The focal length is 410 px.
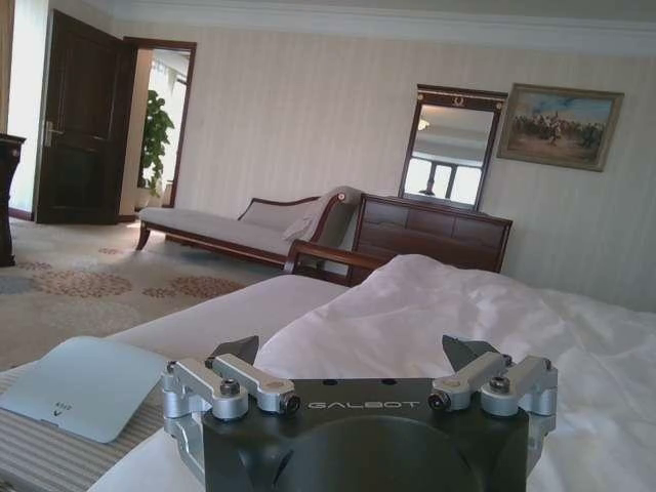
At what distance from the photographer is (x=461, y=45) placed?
3363 millimetres

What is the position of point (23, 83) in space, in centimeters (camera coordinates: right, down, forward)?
(-278.2, -152.4, 363.2)

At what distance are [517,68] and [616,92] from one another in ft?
2.467

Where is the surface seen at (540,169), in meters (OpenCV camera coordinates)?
(1.707, -0.666, 3.264)

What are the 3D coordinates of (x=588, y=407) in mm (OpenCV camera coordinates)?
(314, 189, 487)

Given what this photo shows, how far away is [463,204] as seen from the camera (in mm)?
3434

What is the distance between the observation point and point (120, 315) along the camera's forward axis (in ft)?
6.743

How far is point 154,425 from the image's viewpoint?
1.870 feet

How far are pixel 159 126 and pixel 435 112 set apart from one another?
10.405 feet

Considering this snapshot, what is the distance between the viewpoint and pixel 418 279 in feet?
4.044

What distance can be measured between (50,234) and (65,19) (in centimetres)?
193.6

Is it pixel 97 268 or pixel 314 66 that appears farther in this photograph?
pixel 314 66

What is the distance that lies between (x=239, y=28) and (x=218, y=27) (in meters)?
0.224

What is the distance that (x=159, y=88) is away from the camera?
4.586 m

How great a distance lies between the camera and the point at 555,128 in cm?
320.9

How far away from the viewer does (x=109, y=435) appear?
20.26 inches

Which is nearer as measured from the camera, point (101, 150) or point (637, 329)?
point (637, 329)

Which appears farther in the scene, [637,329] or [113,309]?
[113,309]

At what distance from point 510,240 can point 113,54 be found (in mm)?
4227

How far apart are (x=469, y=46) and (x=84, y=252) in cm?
351.0

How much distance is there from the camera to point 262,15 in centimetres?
380.9

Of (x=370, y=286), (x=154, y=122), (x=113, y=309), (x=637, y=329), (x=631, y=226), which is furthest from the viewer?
(x=154, y=122)

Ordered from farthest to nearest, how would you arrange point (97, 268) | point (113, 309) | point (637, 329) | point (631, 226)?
point (631, 226), point (97, 268), point (113, 309), point (637, 329)
